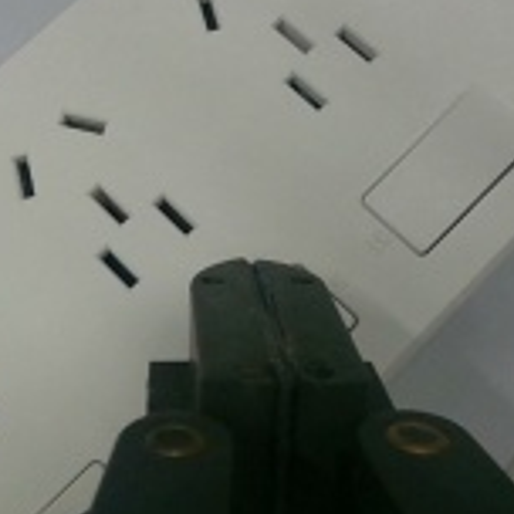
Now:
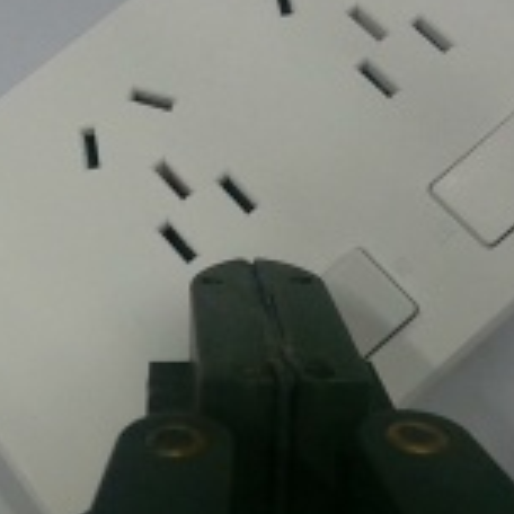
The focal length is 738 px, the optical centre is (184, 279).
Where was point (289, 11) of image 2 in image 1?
[36, 186]
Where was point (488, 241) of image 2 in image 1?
moved
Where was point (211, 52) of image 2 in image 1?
out of view
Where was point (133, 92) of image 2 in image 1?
out of view
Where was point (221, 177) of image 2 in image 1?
out of view
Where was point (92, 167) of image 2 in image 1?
out of view
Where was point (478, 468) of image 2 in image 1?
on the gripper
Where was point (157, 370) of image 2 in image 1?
on the gripper
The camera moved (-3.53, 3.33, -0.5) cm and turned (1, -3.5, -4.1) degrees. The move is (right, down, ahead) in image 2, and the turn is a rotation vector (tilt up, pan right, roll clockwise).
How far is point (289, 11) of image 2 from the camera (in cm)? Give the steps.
In image 1: (36, 186)
Lens distortion: small
With the camera's turn undone = (36, 186) rotated by (-1, 3.5, 4.1) degrees = (89, 191)
Shift in x = 89 - 289 = -200 px
Pixels from centre = 89 - 184 = -95 px
Depth = (focal length × move right - pixels from centre × move ahead) / shift = (738 × (-3.53) - (-95) × (-0.5)) / (-200) = (-2605.14 - 47.5) / (-200) = -2652.64 / (-200) = 13.3 cm
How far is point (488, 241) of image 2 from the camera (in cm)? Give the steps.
In image 1: it moved, so can't triangulate
Depth ≈ 11.5 cm
